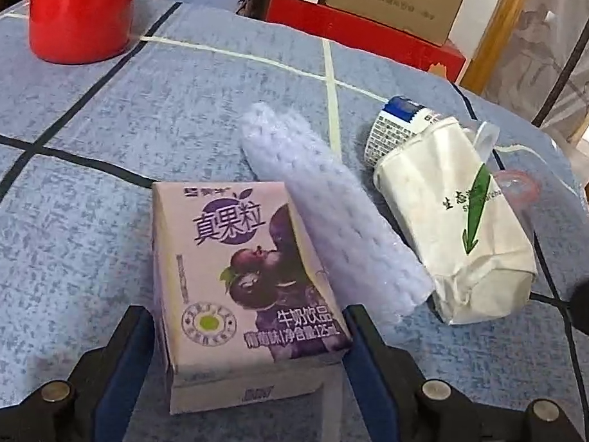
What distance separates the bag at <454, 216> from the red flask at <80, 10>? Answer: About 0.258m.
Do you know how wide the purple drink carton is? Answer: About 0.051m.
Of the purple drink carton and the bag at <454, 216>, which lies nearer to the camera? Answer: The purple drink carton.
